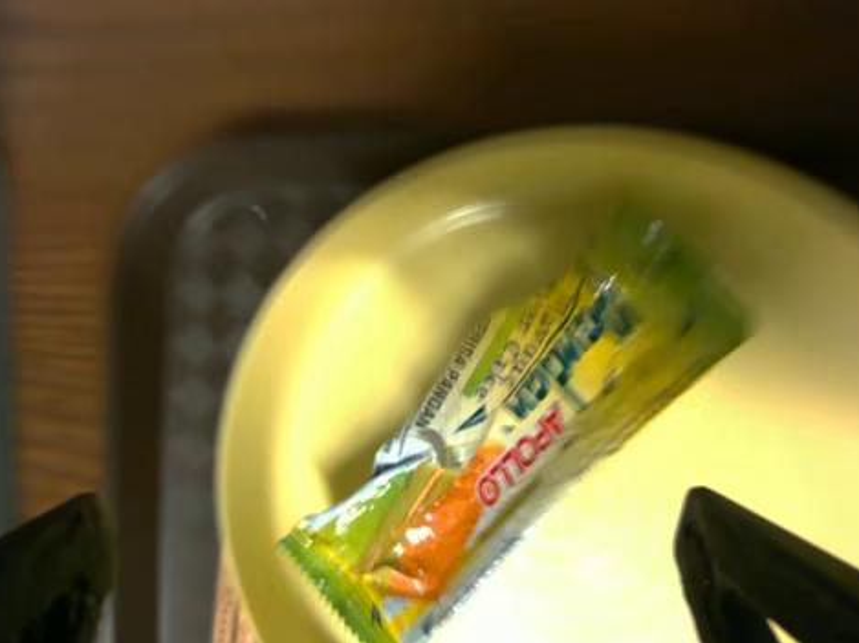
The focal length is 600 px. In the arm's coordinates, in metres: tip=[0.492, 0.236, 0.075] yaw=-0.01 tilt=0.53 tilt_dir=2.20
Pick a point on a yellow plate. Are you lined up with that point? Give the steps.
Yellow plate: pixel (821, 427)
Spot straight below the gripper: (456, 467)
Offset right in the image ≈ 0.081 m
Offset up in the image ≈ 0.013 m
Image right, in the arm's axes = (cos(yaw), sin(yaw)) = (cos(-0.01), sin(-0.01)) = (1.000, -0.010)
Image up, in the arm's axes = (-sin(yaw), cos(yaw)) = (0.010, 1.000)
Move = offset right × image right + offset up × image up = 0.081 × (1.000, -0.010) + 0.013 × (0.010, 1.000) = (0.081, 0.012) m
New position = tip + move = (0.492, 0.236) + (0.081, 0.012) = (0.573, 0.248) m
Distance to move = √(0.081² + 0.012²) = 0.082 m
Lined up (within 0.02 m)? 0.082 ≥ 0.02, so no
